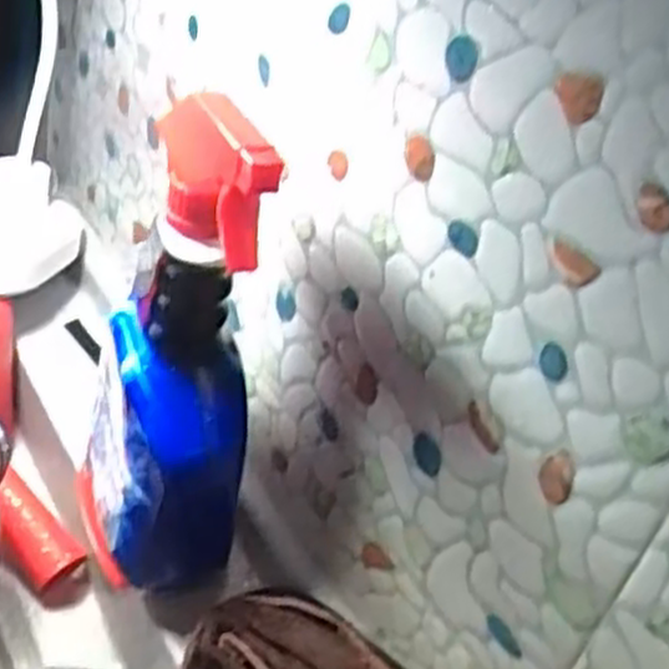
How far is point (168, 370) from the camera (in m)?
0.450
